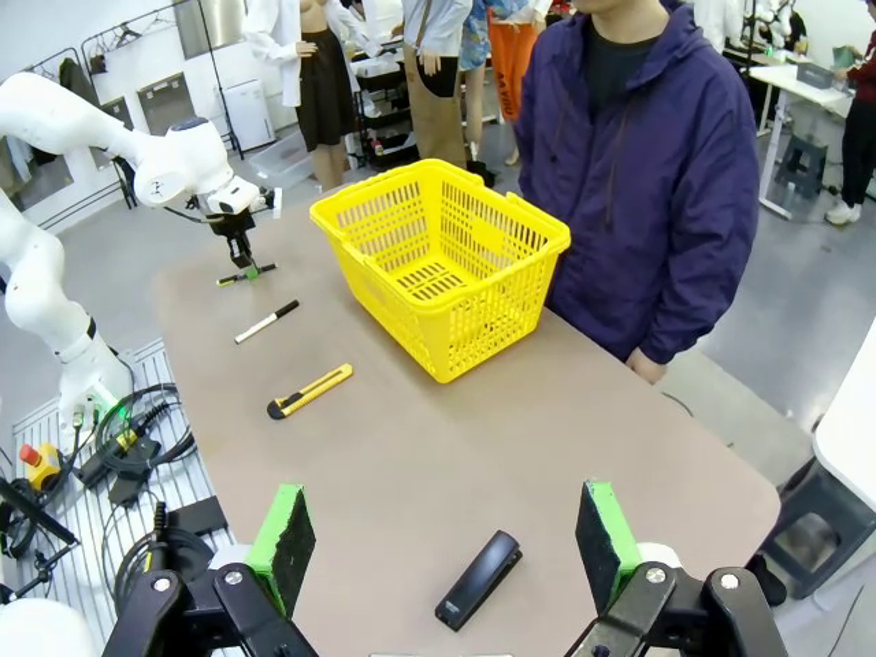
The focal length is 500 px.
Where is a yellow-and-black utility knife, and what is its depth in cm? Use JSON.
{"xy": [311, 392], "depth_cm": 72.5}
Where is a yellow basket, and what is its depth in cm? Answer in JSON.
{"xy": [440, 260], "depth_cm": 93.5}
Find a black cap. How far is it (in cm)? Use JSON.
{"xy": [289, 308], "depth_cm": 87.9}
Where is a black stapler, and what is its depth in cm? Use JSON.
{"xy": [479, 578], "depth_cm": 47.6}
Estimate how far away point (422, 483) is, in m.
0.614
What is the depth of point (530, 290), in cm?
67.4
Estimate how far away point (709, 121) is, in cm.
53.1
